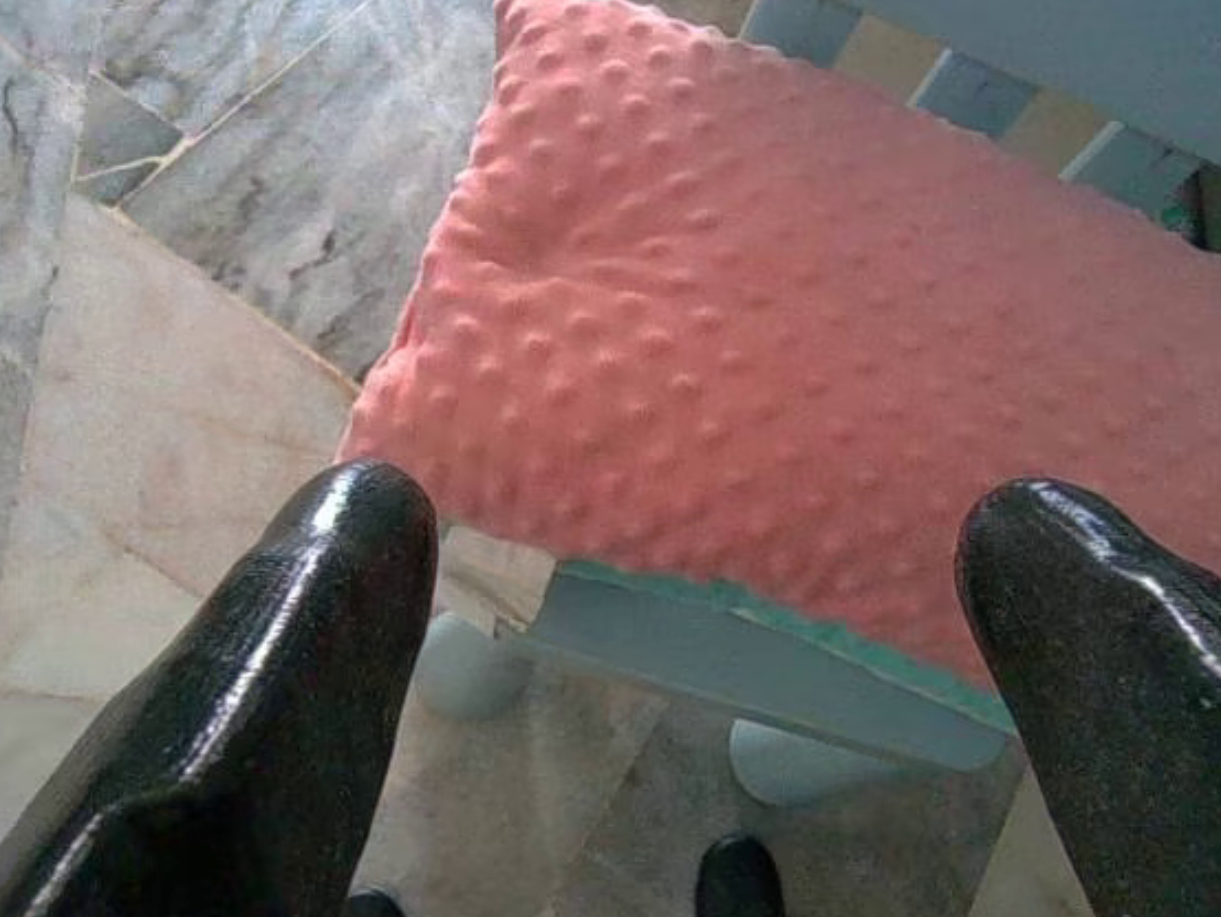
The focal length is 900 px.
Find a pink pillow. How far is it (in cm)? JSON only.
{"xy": [739, 318], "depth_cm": 32.3}
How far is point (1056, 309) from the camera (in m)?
0.34
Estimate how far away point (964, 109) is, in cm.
42.5
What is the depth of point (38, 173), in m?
0.76
